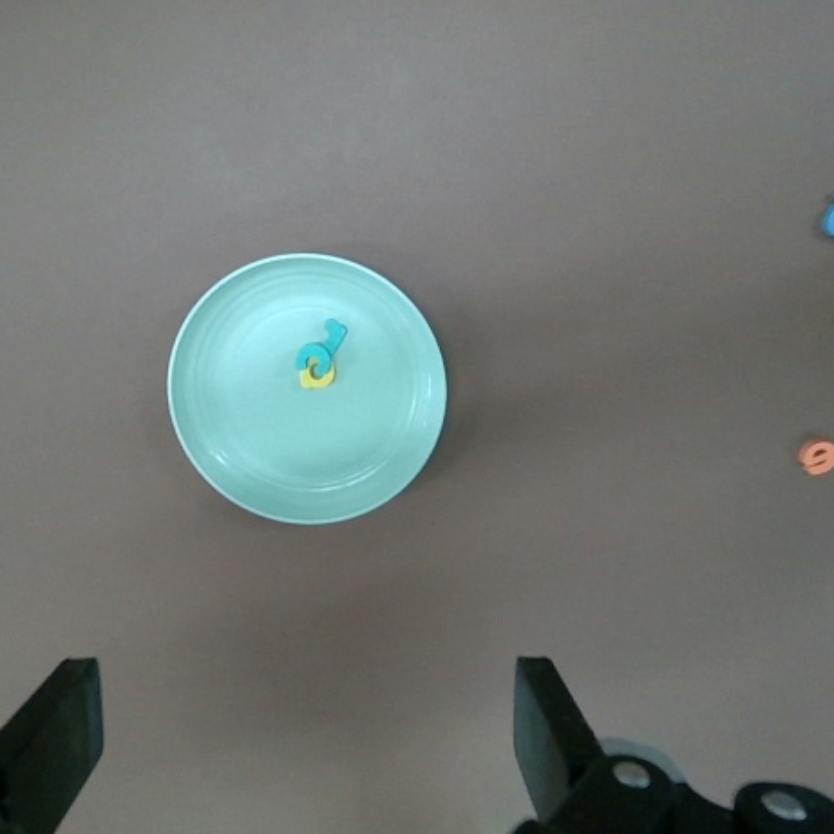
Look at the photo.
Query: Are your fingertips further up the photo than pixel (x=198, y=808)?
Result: Yes.
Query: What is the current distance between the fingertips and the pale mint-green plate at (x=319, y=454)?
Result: The pale mint-green plate is 0.363 meters away.
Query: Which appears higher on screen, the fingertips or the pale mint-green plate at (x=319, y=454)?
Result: The pale mint-green plate at (x=319, y=454) is higher in the camera image.
